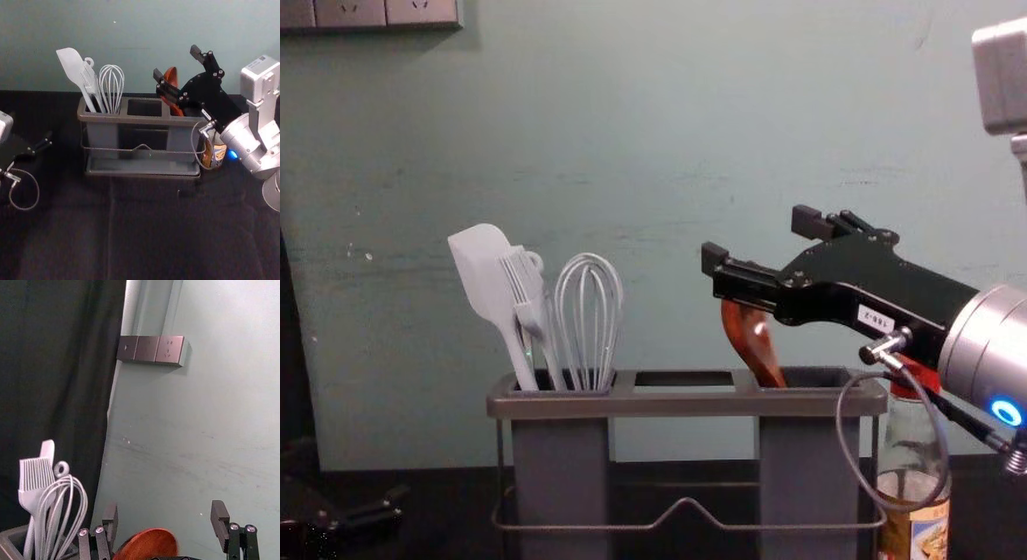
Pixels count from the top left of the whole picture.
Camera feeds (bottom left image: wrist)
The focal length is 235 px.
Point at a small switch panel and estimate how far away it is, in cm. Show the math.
Position in the image: (149, 349)
Edges: (144, 362), (149, 335)
Apparent size = sqrt((149 - 144)**2 + (362 - 335)**2) = 27 px
Physical size ~ 8.7 cm
Distance = focal length * physical size / apparent size = 235 * 8.7 / 27 = 75.7 cm
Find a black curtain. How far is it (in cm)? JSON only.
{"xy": [37, 369], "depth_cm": 73.6}
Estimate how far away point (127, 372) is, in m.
0.873
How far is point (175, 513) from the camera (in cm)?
74.4
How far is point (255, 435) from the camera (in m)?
0.628
